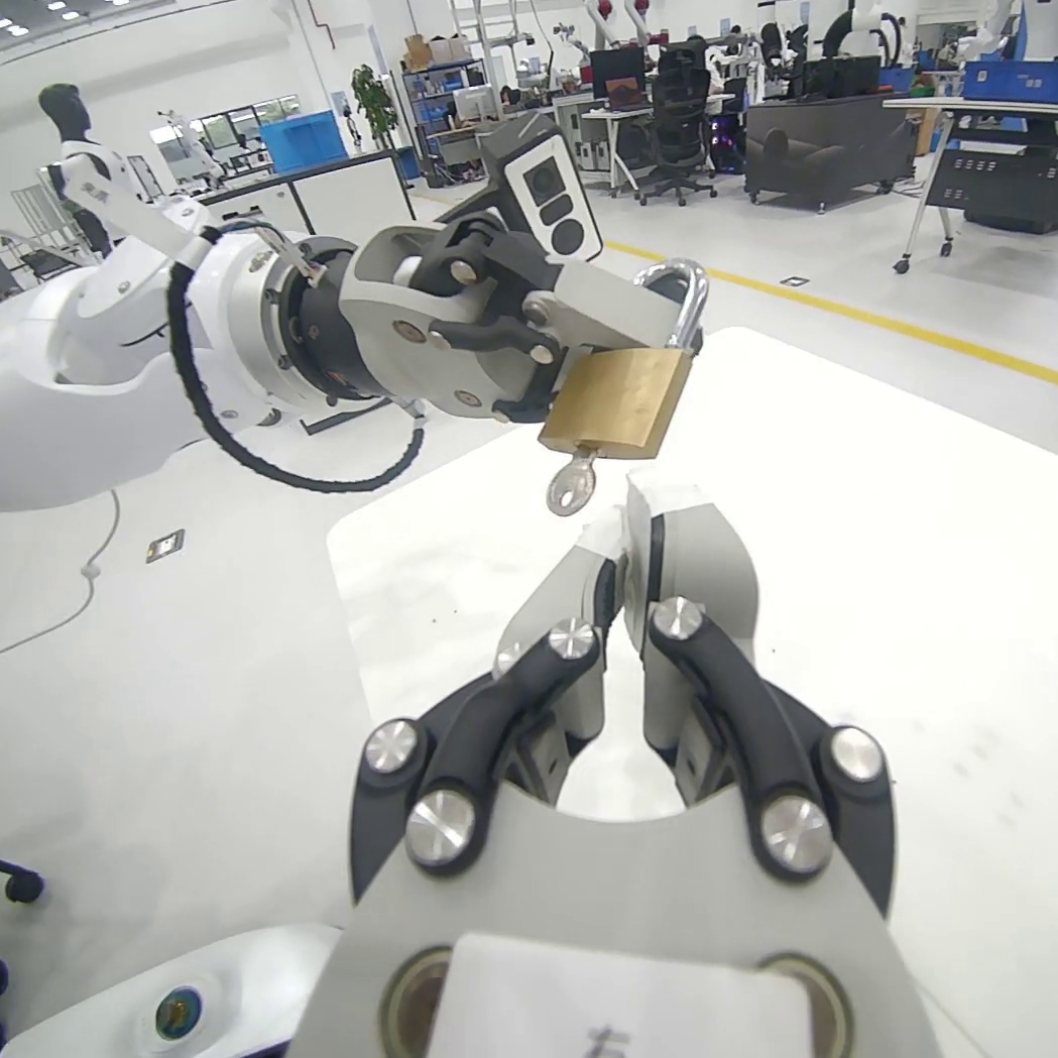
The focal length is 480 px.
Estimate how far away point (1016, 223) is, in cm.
276.6
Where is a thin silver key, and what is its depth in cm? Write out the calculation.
Location: (572, 486)
Endpoints: (550, 510), (592, 465)
Span in pixels = √((592 - 550)² + (510 - 465)²) = 62 px
Real span ≈ 2.0 cm
Distance from the camera = focal length · real span / span in pixels = 480 · 2.0 / 62 = 15.5 cm
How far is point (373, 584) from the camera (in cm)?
46.8
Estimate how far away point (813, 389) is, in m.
0.561
